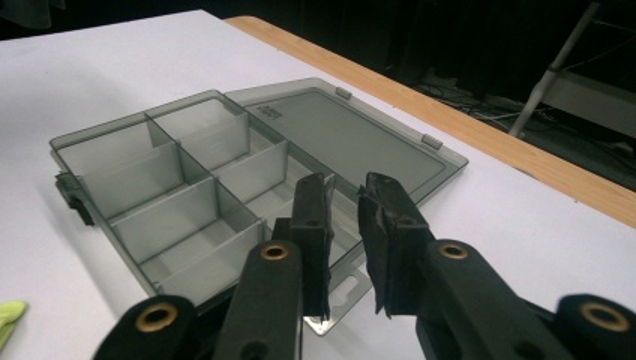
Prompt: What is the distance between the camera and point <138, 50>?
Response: 16.6 inches

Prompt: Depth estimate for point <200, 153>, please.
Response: 10.0 inches

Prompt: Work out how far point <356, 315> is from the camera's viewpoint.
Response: 7.7 inches

